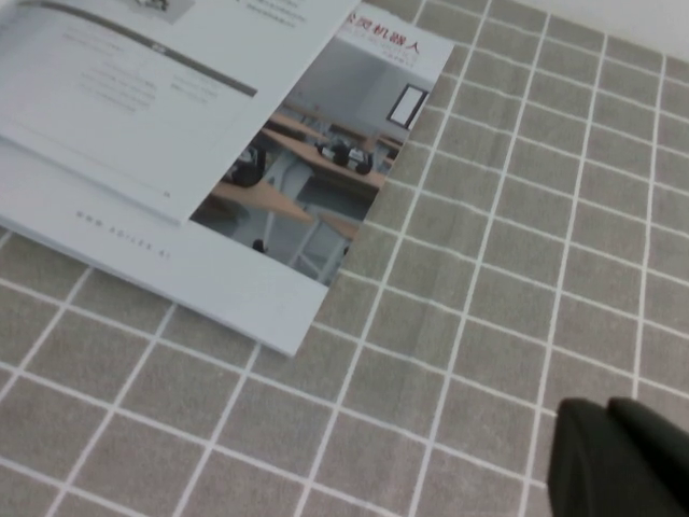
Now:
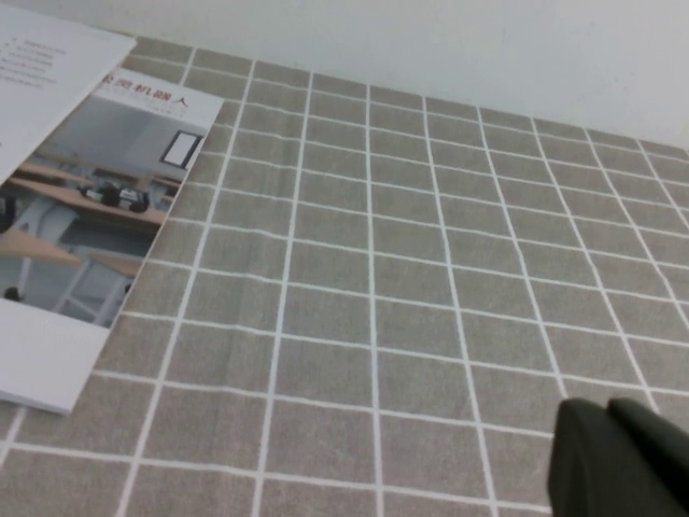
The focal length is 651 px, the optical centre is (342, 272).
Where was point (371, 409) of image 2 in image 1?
[535, 406]
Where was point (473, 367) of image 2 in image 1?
[641, 384]
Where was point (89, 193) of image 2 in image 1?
[324, 151]
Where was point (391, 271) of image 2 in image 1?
[583, 267]
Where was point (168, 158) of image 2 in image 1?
[394, 116]
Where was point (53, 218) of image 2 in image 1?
[293, 174]
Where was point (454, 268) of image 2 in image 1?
[649, 273]
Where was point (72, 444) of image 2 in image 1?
[292, 383]
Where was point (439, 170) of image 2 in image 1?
[661, 153]
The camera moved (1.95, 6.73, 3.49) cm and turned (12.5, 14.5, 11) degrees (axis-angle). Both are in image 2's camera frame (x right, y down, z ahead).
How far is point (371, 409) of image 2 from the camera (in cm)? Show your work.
In image 1: (535, 406)
Lens distortion: small
Corrected for the turn = (535, 406) rotated by (-12.5, -14.5, -11) degrees = (408, 527)
Parallax in y = 527 - 409 = 118 px
Pixels from centre = 527 - 272 = 255 px
Depth = (focal length · move down - pixels from centre · move ahead) / parallax = (651 · 6.73 - 255 · 3.49) / 118 = (4381.23 - 889.95) / 118 = 3491.28 / 118 = 29.6 cm
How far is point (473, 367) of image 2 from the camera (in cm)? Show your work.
In image 1: (641, 384)
Lens distortion: small
Corrected for the turn = (641, 384) rotated by (-12.5, -14.5, -11) degrees = (497, 478)
Parallax in y = 478 - 367 = 111 px
Pixels from centre = 478 - 272 = 206 px
Depth = (focal length · move down - pixels from centre · move ahead) / parallax = (651 · 6.73 - 206 · 3.49) / 111 = (4381.23 - 718.94) / 111 = 3662.29 / 111 = 33.0 cm
